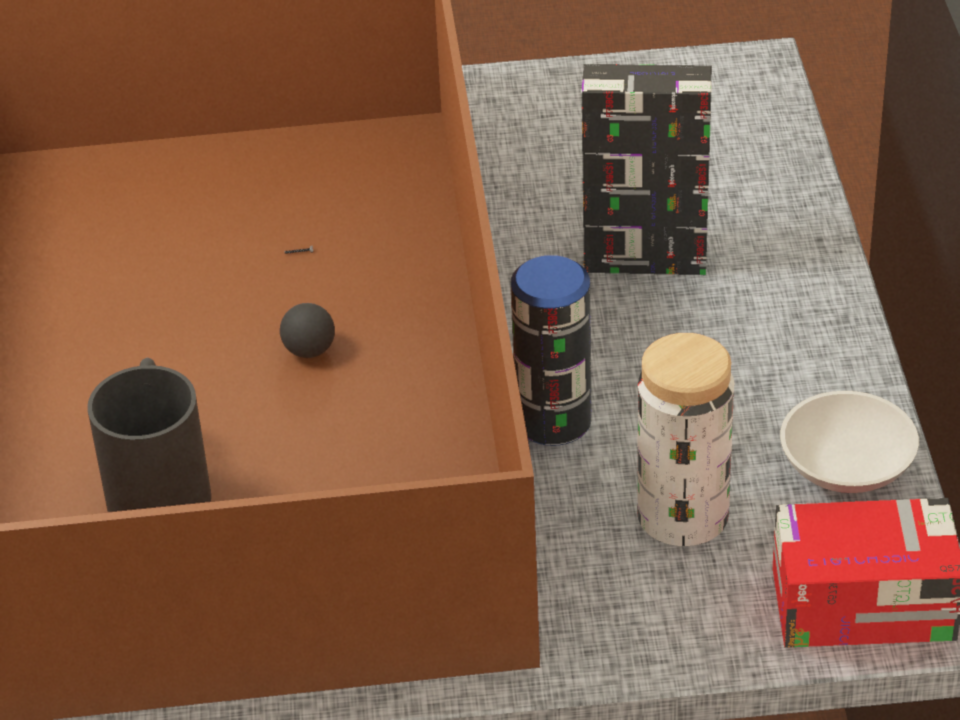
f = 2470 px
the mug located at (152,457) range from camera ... 1.61 m
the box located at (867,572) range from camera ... 1.53 m
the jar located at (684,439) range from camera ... 1.56 m
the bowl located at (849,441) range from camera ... 1.70 m
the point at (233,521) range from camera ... 1.45 m
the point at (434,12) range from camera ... 1.93 m
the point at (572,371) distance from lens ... 1.66 m
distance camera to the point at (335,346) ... 1.79 m
